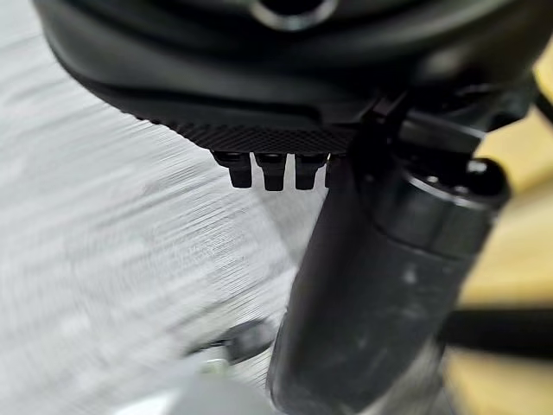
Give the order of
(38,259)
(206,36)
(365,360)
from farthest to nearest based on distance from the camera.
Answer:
1. (38,259)
2. (365,360)
3. (206,36)

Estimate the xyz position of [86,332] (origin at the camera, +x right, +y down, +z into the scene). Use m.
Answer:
(-0.413, 0.231, 0.531)

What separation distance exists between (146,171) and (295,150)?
0.689 m

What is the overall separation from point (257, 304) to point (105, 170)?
50.2 cm

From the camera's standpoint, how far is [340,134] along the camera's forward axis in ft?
0.222

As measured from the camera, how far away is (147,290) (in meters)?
0.566

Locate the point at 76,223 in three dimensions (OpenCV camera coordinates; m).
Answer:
(-0.490, 0.011, 0.599)

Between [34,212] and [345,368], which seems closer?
[345,368]

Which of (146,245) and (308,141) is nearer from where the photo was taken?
(308,141)

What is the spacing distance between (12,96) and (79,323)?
2.208ft

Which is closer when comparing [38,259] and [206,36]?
[206,36]

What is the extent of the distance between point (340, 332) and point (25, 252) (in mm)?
779

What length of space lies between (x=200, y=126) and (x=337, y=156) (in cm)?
4.7

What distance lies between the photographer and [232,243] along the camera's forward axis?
24.35 inches

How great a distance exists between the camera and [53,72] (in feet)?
2.432

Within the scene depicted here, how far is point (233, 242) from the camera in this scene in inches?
24.39

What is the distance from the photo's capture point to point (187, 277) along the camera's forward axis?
0.583m

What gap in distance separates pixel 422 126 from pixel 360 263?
30mm

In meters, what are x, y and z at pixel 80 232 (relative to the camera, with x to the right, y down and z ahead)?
(-0.475, 0.031, 0.593)

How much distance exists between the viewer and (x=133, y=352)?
526mm

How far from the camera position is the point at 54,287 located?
55.2 cm

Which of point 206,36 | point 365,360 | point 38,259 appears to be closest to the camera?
point 206,36

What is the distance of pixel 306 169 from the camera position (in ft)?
0.462
